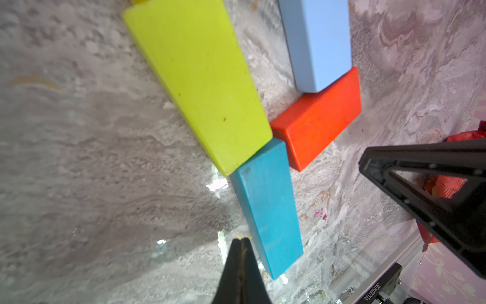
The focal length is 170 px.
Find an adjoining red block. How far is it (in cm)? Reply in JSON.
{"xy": [309, 125], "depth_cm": 9.1}
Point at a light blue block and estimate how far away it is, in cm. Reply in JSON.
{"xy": [316, 20], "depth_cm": 7.5}
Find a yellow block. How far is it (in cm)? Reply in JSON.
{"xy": [183, 34], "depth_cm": 5.3}
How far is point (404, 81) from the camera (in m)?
0.159
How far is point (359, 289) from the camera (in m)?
0.267
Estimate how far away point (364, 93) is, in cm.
13.4
